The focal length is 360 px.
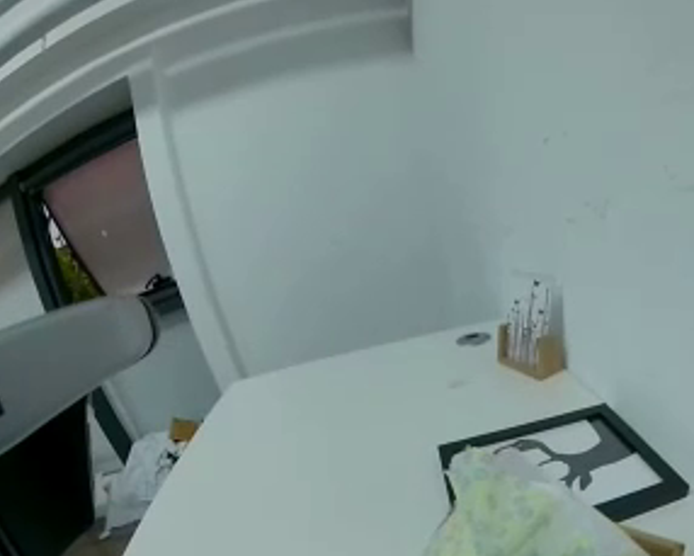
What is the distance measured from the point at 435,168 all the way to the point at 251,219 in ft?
2.16

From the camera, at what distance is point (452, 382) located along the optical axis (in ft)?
1.66

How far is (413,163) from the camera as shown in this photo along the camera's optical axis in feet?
4.64

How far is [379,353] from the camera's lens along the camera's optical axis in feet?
2.35

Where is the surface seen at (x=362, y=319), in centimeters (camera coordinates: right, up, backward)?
(5.7, -15.5, -144.4)

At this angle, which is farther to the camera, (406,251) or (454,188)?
(406,251)

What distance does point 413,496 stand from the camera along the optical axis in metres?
0.30

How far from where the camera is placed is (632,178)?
0.26 metres

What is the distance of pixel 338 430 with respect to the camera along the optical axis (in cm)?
46.9

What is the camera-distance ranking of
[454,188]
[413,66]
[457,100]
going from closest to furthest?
[457,100]
[454,188]
[413,66]

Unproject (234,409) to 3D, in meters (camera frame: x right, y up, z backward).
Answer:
(-0.209, -0.218, -0.648)

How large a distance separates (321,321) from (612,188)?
4.009ft

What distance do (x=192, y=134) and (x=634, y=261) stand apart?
57.41 inches

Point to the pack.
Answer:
(532, 532)

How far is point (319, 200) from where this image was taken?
4.626 ft

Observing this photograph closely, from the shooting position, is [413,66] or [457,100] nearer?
[457,100]

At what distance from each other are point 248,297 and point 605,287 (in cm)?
126.6

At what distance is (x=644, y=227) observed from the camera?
9.85 inches
